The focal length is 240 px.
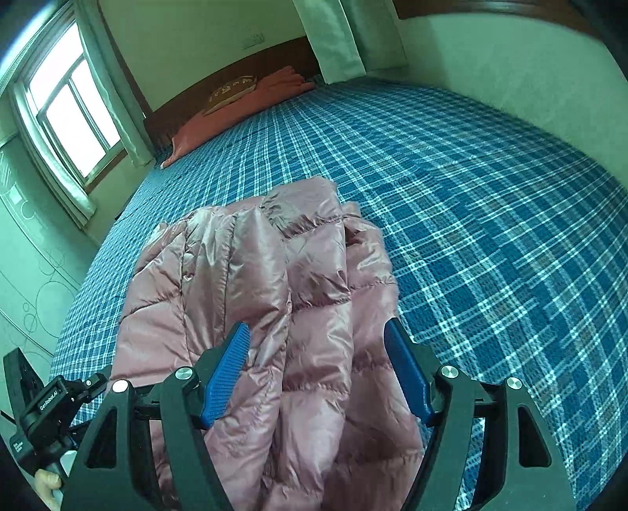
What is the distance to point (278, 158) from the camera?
0.481 m

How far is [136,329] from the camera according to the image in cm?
15.0

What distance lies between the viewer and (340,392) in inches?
4.23

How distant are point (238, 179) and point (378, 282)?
44.0 centimetres

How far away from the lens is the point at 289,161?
0.451m

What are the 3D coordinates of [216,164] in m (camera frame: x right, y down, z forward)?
(-0.313, -0.305, 0.652)

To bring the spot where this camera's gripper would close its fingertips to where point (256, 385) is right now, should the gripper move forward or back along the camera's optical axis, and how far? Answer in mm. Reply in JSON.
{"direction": "back", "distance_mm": 22}

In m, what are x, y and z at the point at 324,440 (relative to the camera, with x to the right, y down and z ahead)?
(0.003, 0.085, 0.094)

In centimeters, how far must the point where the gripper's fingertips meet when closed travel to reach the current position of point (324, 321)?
0.6

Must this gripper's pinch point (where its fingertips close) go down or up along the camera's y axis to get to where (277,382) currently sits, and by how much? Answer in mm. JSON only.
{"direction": "down", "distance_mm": 24}

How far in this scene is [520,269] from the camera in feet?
0.534

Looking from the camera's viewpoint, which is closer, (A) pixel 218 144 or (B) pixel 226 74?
(A) pixel 218 144

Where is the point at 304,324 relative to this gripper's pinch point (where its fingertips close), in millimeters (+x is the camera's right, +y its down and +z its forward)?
(-8, -2, 5)

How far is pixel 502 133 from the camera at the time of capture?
297 mm

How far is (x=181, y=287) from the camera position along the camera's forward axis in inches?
6.56

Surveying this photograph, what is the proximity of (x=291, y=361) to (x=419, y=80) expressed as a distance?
0.922 m

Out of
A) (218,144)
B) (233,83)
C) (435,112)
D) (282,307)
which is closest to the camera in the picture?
(282,307)

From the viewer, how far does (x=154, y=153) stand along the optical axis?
1.387 meters

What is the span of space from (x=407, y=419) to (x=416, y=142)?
40.1 centimetres

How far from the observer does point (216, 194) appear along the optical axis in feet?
1.591

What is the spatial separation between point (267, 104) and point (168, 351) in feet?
4.249

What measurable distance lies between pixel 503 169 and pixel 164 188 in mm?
1036

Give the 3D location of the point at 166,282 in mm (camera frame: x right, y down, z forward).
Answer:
(-125, 16, 172)

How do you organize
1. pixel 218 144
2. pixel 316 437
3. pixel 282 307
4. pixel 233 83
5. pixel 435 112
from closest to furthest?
pixel 316 437
pixel 282 307
pixel 435 112
pixel 218 144
pixel 233 83

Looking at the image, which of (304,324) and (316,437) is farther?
(304,324)

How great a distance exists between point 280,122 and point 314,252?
76.2 centimetres

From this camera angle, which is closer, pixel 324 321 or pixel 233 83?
pixel 324 321
